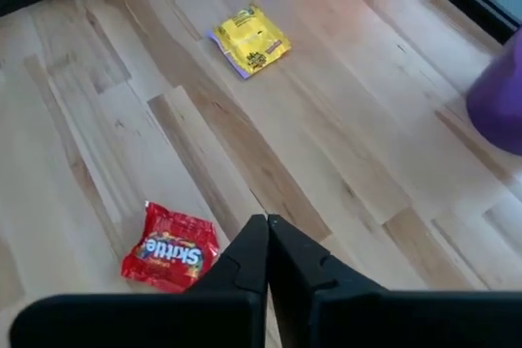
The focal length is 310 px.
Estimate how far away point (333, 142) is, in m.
0.34
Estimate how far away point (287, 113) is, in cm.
34.8
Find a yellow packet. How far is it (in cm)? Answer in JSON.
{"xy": [253, 39], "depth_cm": 37.6}
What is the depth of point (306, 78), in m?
0.36
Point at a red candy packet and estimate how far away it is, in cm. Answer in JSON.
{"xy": [170, 256], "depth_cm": 28.2}
